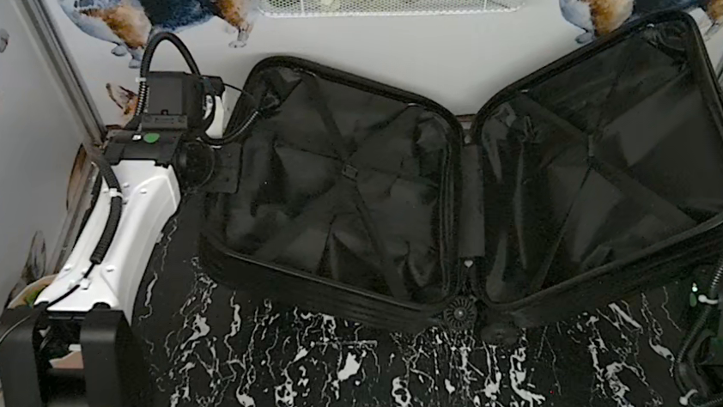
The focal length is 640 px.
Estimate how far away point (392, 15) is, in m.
0.94
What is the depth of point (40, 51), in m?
1.08
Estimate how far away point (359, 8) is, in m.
0.93
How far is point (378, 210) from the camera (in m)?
1.07
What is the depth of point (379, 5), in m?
0.93
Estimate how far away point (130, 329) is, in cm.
48.8
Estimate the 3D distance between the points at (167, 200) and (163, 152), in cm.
4.9
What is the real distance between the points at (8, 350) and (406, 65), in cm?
90.1
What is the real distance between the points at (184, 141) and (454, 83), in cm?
68.9
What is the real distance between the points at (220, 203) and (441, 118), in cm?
42.7
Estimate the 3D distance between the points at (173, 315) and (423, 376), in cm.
39.3
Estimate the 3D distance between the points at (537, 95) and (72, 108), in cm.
84.1
